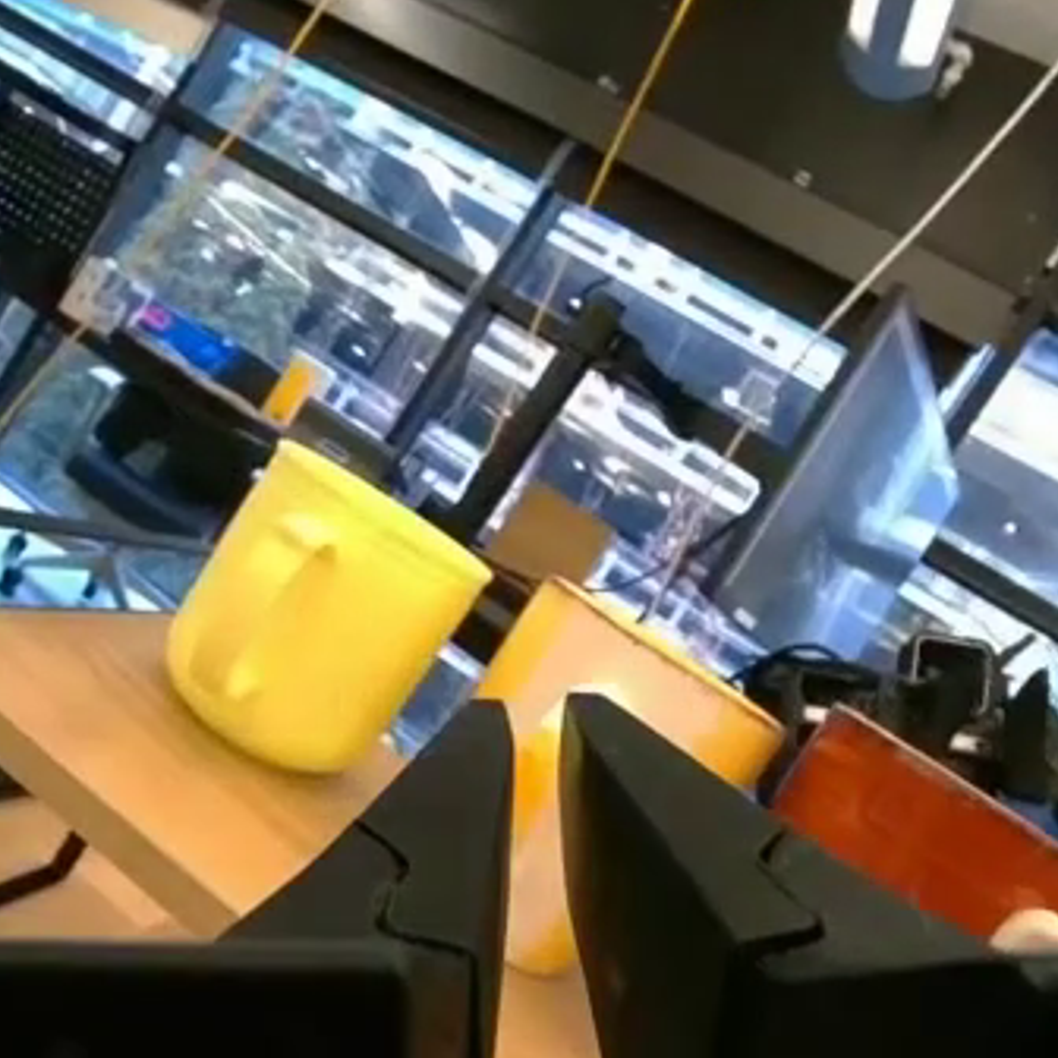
For the yellow-orange handled mug at <335, 590>, the width is 8 centimetres.
The camera's distance to the yellow-orange handled mug at <335, 590> comes out to 31 centimetres.
